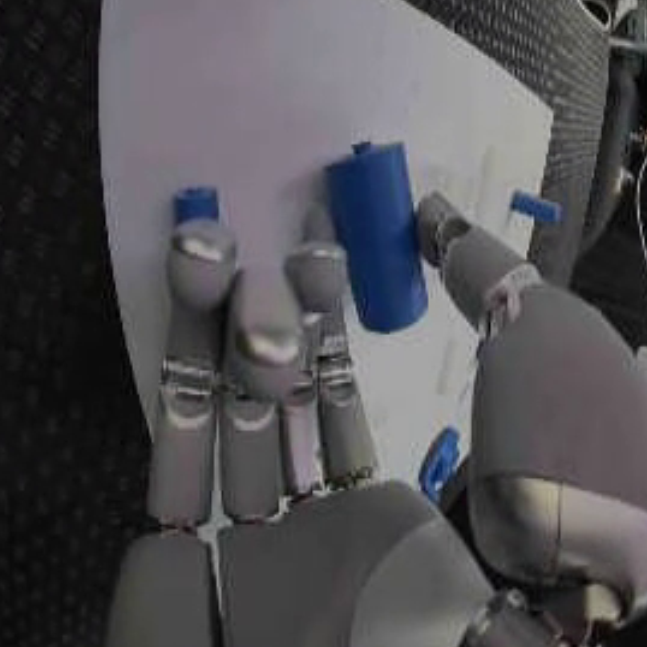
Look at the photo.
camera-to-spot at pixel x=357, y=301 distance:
142 mm.
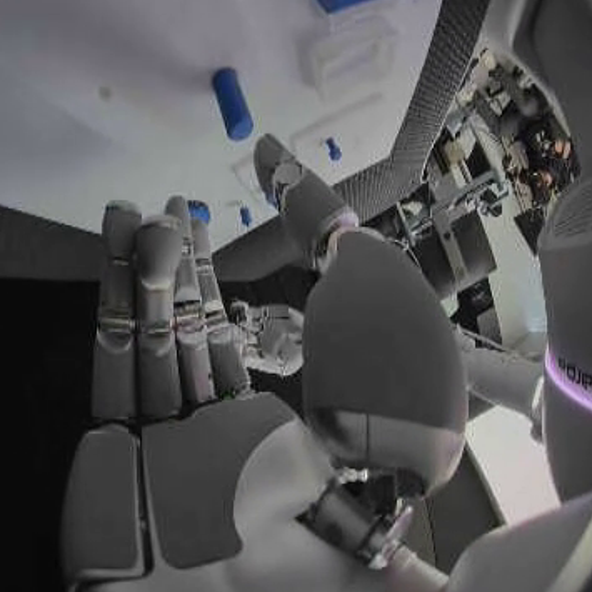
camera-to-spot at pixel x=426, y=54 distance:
153 mm.
